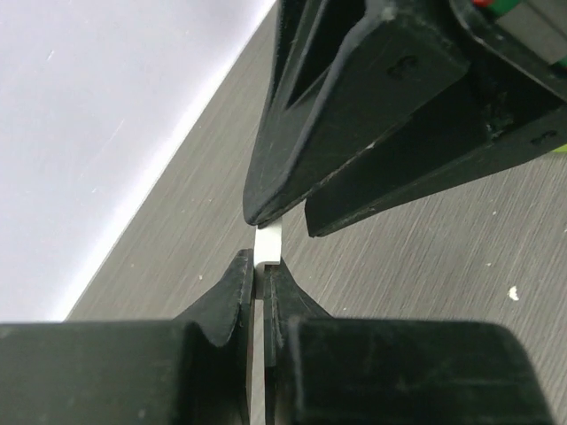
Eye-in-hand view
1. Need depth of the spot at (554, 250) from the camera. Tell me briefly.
The spot at (554, 250) sits 0.287 meters from the camera.
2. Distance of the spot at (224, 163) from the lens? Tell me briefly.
The camera depth at the spot at (224, 163) is 0.541 meters.
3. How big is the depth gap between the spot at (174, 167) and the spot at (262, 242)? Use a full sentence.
Relative to the camera, the spot at (174, 167) is deeper than the spot at (262, 242) by 0.485 meters.
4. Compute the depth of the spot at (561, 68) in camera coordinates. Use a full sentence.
The camera is separated from the spot at (561, 68) by 0.070 meters.
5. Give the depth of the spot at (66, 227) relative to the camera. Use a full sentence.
The distance between the lens and the spot at (66, 227) is 0.557 meters.
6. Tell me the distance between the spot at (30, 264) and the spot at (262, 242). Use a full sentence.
As the crow flies, the spot at (30, 264) to the spot at (262, 242) is 0.554 meters.
